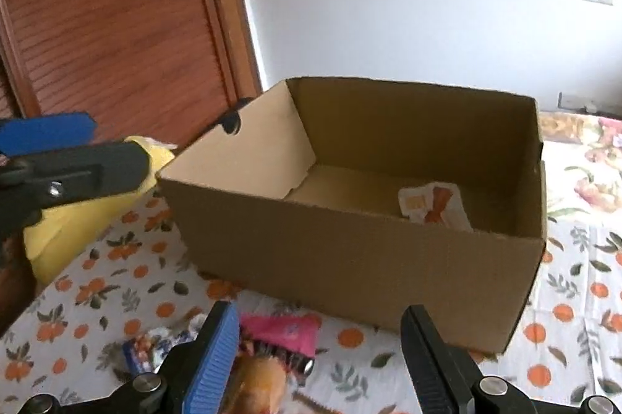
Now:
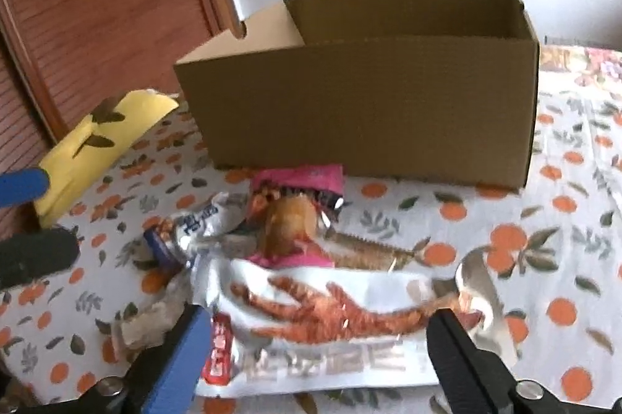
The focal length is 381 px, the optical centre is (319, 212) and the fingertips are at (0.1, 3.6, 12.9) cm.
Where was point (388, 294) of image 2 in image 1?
out of view
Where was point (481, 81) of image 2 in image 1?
[473, 269]
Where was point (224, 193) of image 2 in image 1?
[202, 313]
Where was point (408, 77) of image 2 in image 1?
[396, 254]
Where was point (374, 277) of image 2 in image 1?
out of view
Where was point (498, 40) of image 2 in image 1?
[499, 236]
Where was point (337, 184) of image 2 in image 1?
[309, 345]
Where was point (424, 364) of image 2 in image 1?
out of view
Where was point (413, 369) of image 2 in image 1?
out of view
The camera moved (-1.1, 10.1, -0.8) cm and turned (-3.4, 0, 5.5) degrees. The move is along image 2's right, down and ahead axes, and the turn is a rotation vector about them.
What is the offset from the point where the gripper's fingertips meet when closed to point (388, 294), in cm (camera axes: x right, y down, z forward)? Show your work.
In image 1: out of view, so can't triangulate
Depth by eye: about 19.6 cm
Right of the camera: about 3.6 cm
Down from the camera: about 4.4 cm
Offset = (right, down, depth) - fingertips = (3.6, 4.4, 19.6) - (0.1, 3.6, 12.9) = (3.5, 0.8, 6.7) cm
Would closing now pinch that exact spot? no
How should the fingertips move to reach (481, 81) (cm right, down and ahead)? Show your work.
In image 1: (473, 269)
Lens distortion: too large to triangulate
Depth by eye: about 22.7 cm
Right of the camera: about 10.8 cm
Down from the camera: about -8.7 cm
Offset = (right, down, depth) - fingertips = (10.8, -8.7, 22.7) - (0.1, 3.6, 12.9) = (10.7, -12.3, 9.8) cm
Would closing now pinch that exact spot? no
